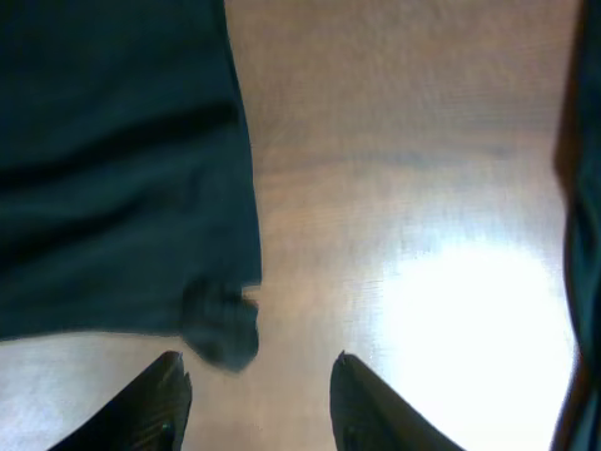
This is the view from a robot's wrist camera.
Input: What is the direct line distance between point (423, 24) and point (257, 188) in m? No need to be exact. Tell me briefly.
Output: That's roughly 0.14 metres.
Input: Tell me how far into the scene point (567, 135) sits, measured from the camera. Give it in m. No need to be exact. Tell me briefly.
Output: I'd say 0.27 metres.
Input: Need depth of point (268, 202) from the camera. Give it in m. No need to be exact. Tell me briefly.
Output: 0.27 metres.
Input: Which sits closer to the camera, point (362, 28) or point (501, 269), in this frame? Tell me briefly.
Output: Pretty sure it's point (362, 28).
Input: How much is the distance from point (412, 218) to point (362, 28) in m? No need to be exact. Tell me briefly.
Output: They're about 0.12 metres apart.
